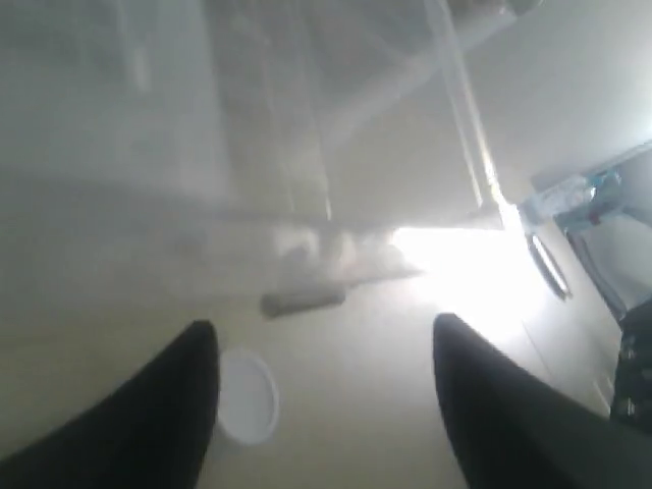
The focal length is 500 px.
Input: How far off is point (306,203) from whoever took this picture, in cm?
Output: Around 46.1cm.
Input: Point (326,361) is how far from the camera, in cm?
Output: 37.3cm from the camera.
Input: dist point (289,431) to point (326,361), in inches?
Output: The distance is about 2.9in.
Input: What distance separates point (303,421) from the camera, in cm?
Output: 32.1cm.
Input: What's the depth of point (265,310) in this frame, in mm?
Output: I'd say 347mm.
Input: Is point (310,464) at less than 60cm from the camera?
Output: Yes
